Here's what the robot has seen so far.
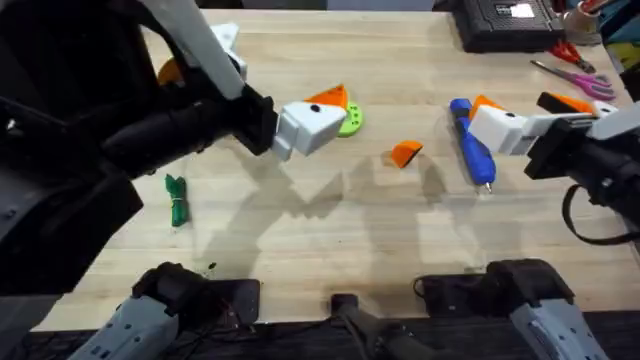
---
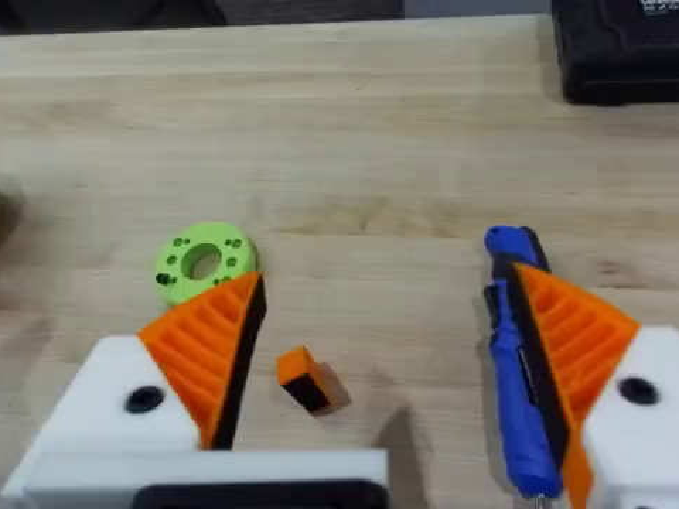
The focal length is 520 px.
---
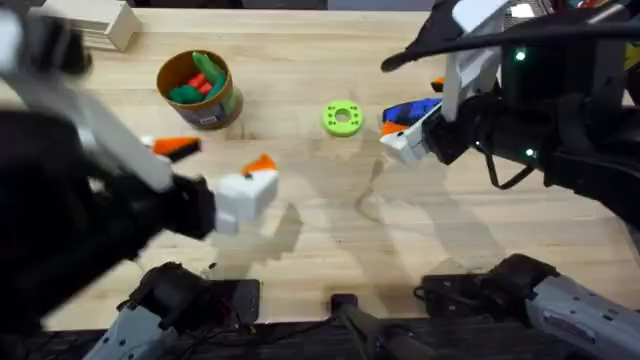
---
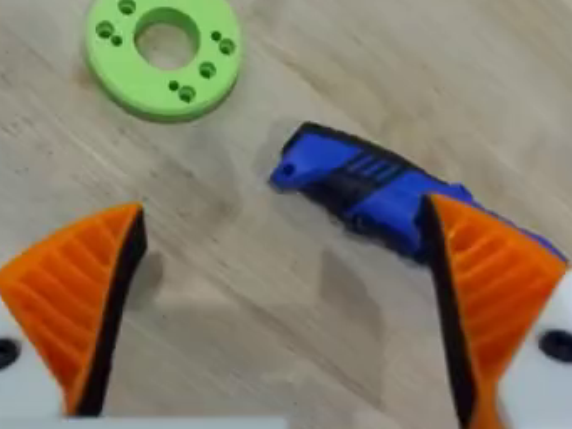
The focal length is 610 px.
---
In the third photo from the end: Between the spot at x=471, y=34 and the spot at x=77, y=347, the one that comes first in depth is the spot at x=77, y=347.
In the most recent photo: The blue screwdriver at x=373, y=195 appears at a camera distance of 34.2 cm.
